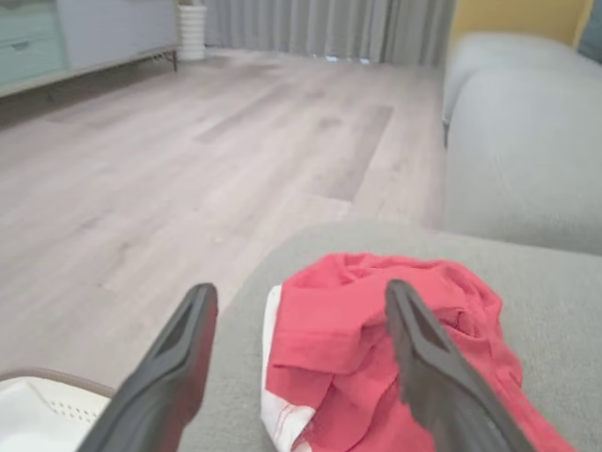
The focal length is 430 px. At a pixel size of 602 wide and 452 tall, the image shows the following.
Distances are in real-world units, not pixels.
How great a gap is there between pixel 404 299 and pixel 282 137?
1.779 meters

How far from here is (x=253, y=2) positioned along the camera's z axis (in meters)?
3.651

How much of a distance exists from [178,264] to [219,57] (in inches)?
111.83

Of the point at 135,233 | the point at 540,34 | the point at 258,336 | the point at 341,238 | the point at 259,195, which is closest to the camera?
the point at 258,336

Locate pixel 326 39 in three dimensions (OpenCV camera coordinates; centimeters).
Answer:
(20.7, -151.8, 361.9)

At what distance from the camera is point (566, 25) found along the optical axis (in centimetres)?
235.5

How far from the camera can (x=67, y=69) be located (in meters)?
2.042

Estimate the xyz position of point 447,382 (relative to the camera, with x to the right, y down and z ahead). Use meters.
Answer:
(0.025, 0.027, 0.073)

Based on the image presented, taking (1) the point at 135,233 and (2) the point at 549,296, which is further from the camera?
(1) the point at 135,233

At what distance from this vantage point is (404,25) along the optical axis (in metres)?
3.442

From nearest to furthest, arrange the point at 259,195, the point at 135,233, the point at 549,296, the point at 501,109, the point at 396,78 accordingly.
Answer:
the point at 549,296
the point at 501,109
the point at 135,233
the point at 259,195
the point at 396,78

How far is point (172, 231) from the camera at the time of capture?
114.6 cm

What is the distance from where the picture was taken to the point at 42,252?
1040mm

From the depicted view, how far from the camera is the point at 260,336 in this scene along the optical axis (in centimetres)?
32.5

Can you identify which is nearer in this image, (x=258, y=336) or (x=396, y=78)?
(x=258, y=336)

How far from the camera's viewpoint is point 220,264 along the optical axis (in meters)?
1.024

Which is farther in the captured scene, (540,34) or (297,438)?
(540,34)

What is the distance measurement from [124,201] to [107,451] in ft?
4.364

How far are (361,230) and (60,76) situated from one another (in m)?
2.053

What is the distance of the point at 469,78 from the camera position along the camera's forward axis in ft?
4.920

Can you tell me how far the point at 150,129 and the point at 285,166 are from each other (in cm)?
68.7

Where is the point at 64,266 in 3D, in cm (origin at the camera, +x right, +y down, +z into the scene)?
(-55.1, 9.5, 99.2)

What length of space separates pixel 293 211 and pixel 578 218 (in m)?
0.804
